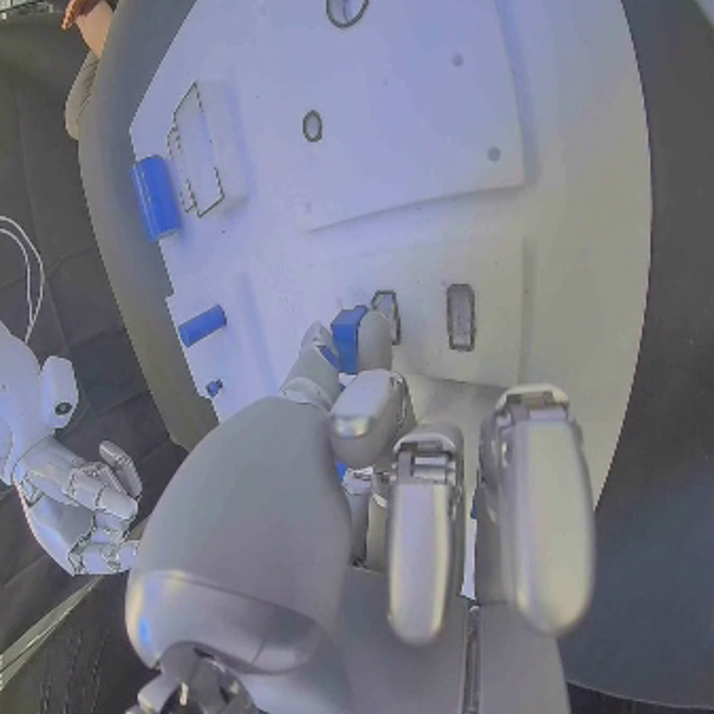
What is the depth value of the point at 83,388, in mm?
714mm
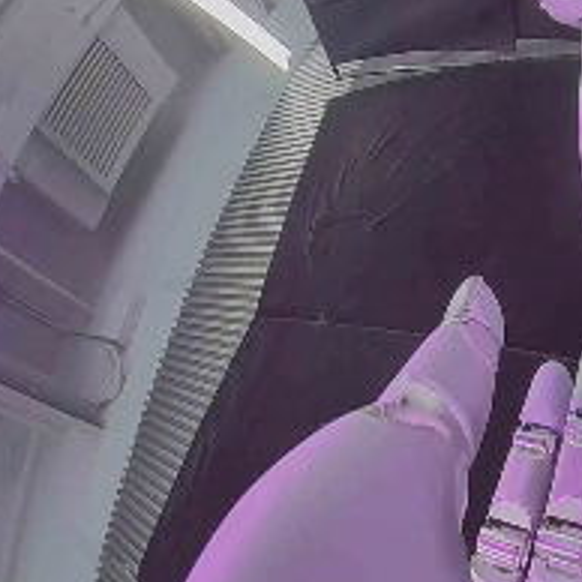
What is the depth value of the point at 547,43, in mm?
1032mm
